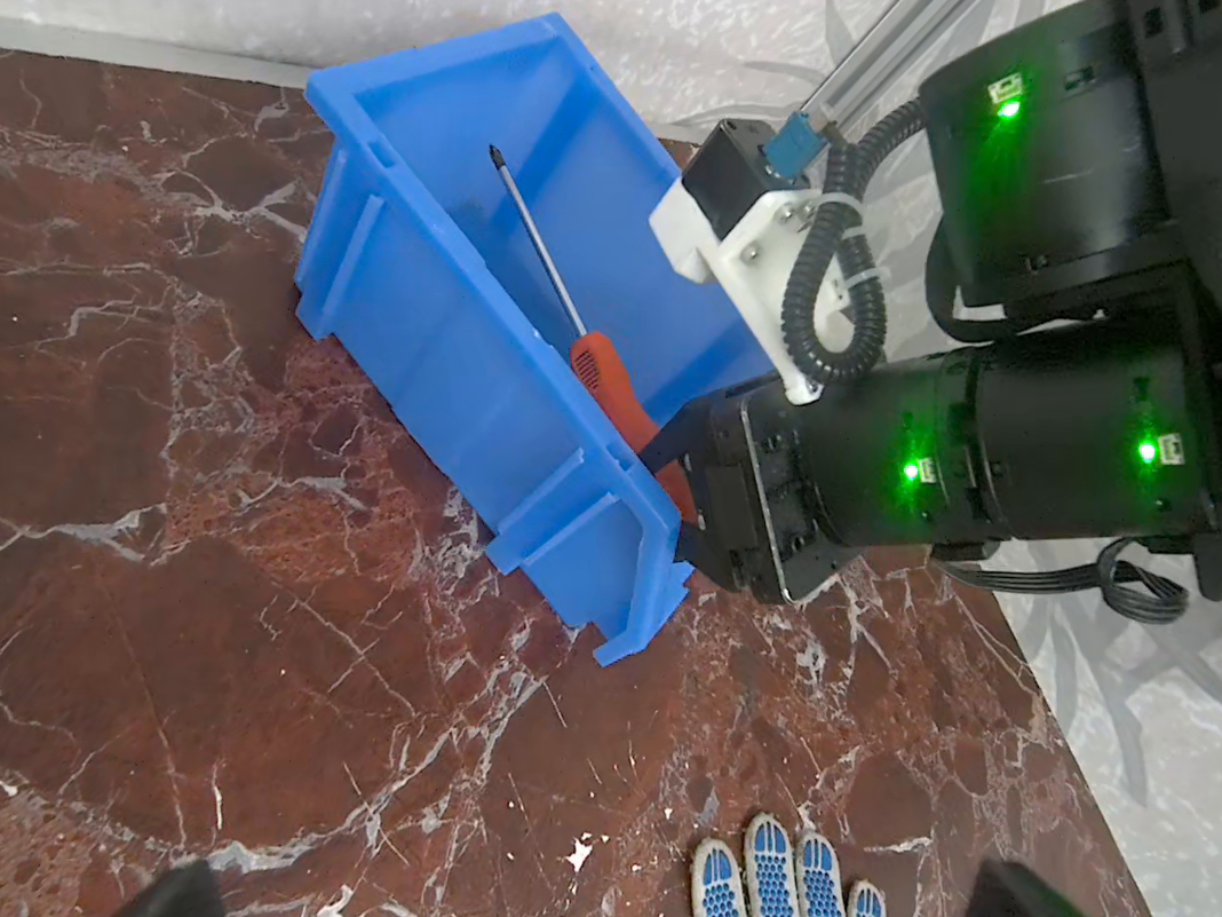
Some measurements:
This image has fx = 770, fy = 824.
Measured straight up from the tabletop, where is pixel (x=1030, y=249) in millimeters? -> 252 mm
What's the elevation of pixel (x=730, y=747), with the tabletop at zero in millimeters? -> 0 mm
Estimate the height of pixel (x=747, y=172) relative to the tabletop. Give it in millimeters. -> 190 mm
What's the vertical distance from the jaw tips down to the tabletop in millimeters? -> 228 mm
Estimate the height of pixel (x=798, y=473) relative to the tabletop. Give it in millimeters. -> 162 mm
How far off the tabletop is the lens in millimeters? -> 320 mm
